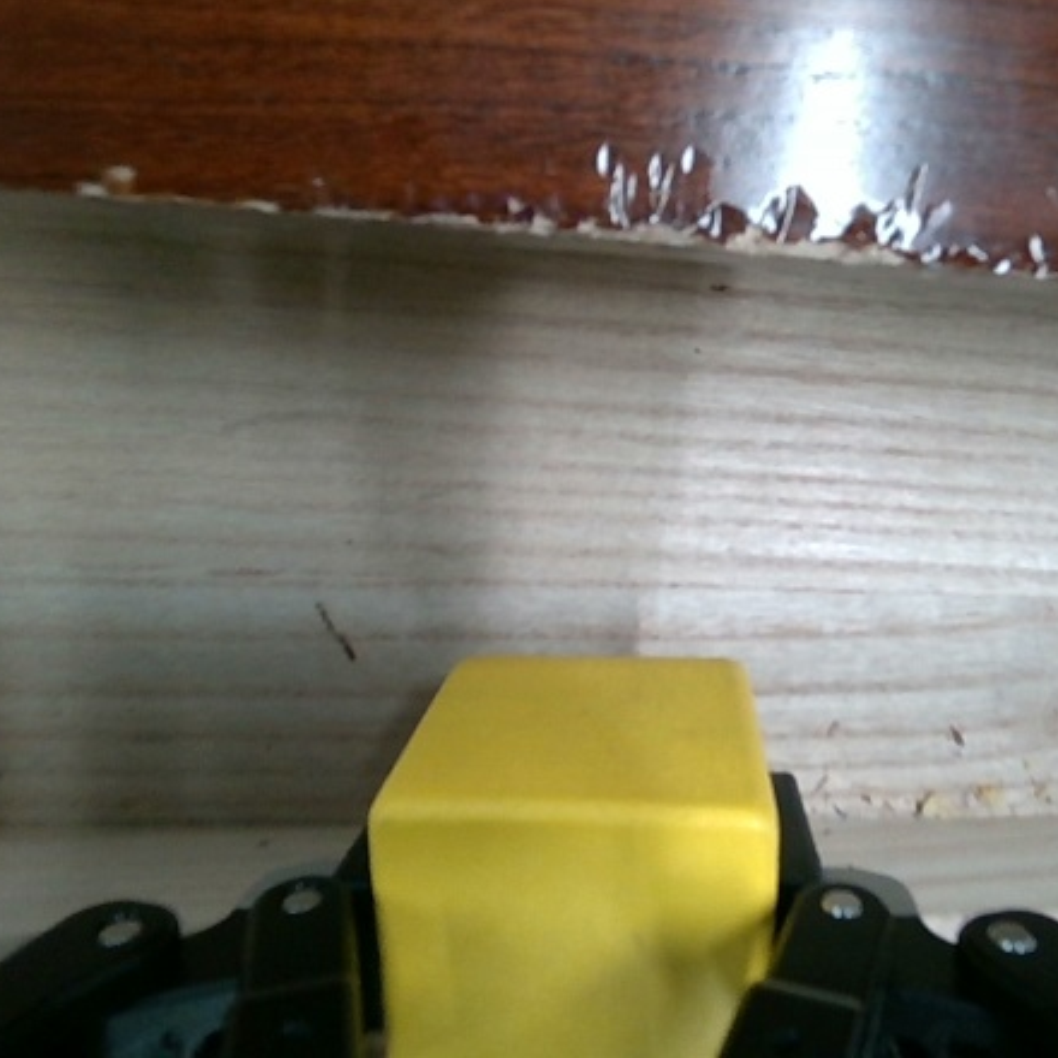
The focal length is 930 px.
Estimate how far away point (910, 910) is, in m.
0.123
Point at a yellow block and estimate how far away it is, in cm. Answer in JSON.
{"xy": [575, 811], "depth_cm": 10.7}
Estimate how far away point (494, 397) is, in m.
0.194
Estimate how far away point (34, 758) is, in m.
0.192
